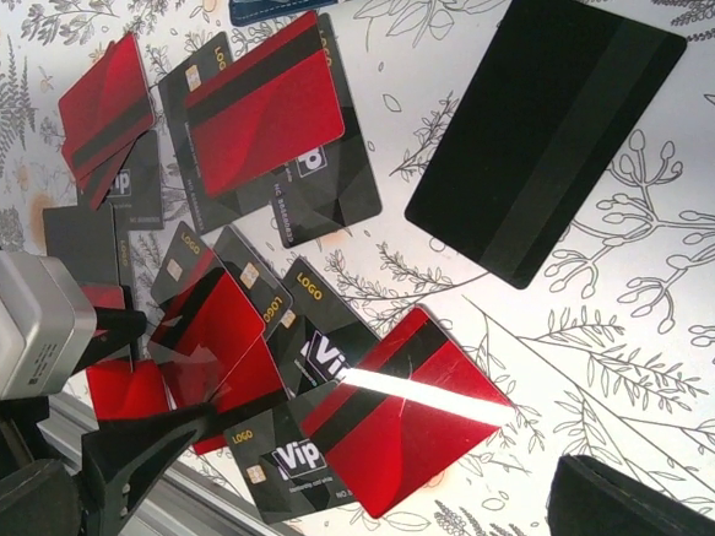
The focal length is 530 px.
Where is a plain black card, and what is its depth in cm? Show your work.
Location: (546, 135)
Endpoints: (471, 81), (606, 168)
Apparent span = √((606 − 471)² + (168 − 81)²) = 161 px
Actual span ≈ 5.3 cm
Distance from the camera = focal length × actual span / apparent span = 530 × 5.3 / 161 = 17.4 cm
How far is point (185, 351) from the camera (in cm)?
29.1
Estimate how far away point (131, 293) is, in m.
0.317
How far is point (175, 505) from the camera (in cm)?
32.0
